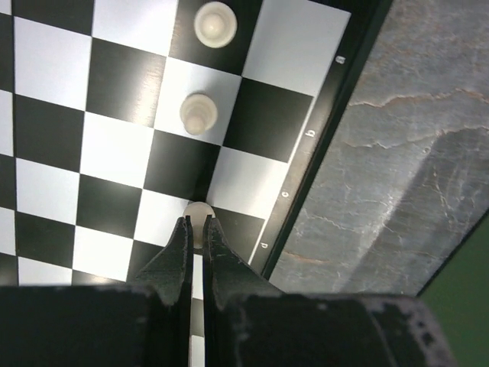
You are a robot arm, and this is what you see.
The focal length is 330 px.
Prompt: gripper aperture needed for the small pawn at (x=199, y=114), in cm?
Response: About 1.6 cm.

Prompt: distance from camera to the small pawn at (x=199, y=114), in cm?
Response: About 13.6 cm.

